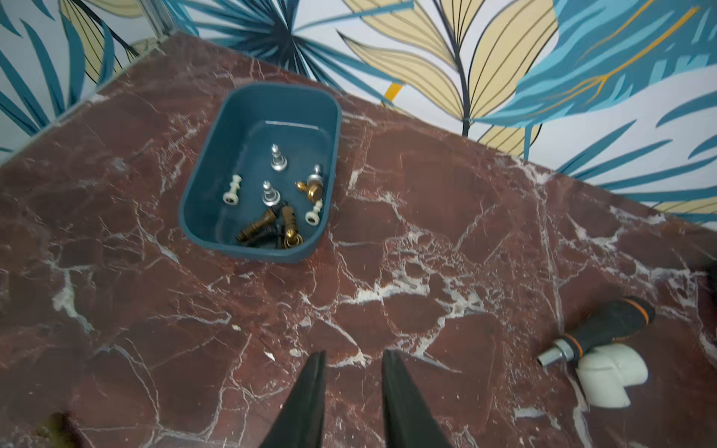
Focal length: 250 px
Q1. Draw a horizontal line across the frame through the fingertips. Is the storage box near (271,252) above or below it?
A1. In the frame, the storage box near (271,252) is above the fingertips.

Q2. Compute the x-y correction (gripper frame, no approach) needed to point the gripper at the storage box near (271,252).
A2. To center the storage box near (271,252) on the tool axis, the gripper moves 3.4 inches to the left and 2.3 inches down.

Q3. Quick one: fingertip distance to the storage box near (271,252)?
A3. The distance separating the storage box near (271,252) from the fingertips is 7.4 inches.

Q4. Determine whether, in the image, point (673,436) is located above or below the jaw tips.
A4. In the image, point (673,436) is below the jaw tips.

